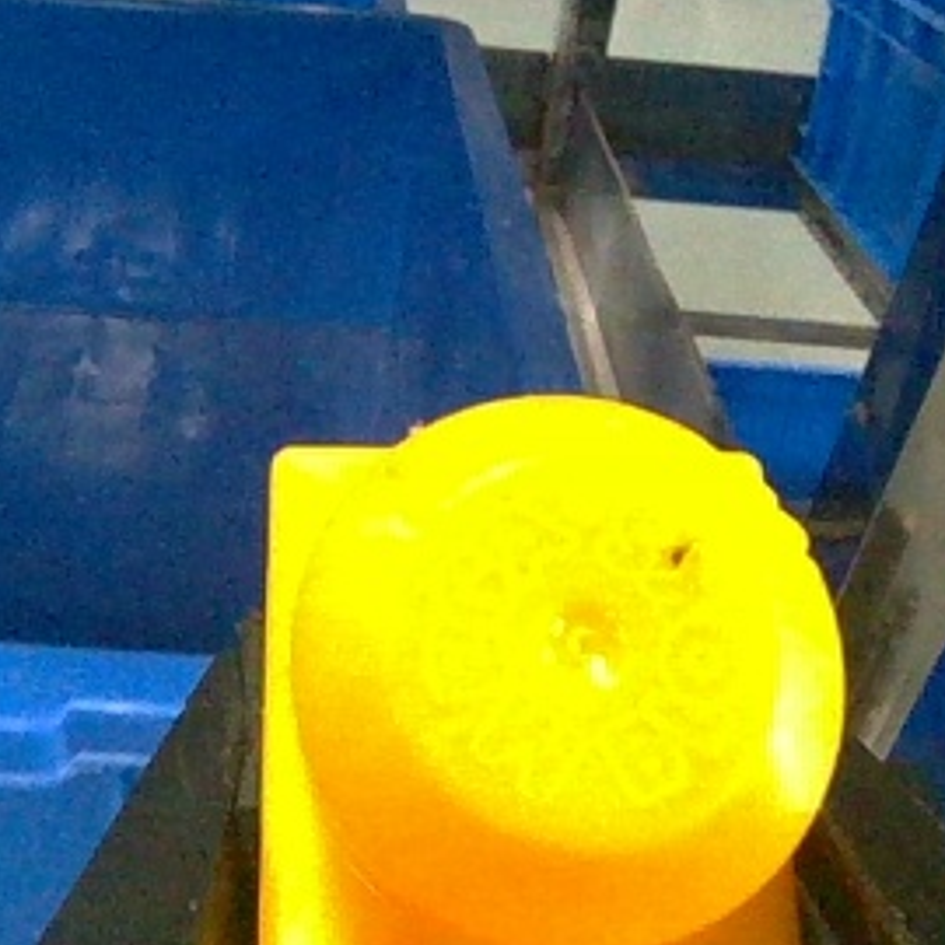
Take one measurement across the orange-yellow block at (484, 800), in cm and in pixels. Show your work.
Real span ≈ 2.9 cm
Edges: (263, 796), (816, 806)
Span in the image = sqrt((816 - 263)^2 + (806 - 796)^2) = 553 px
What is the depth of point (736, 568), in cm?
7.1
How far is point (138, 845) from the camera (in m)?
0.074
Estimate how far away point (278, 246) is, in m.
0.732
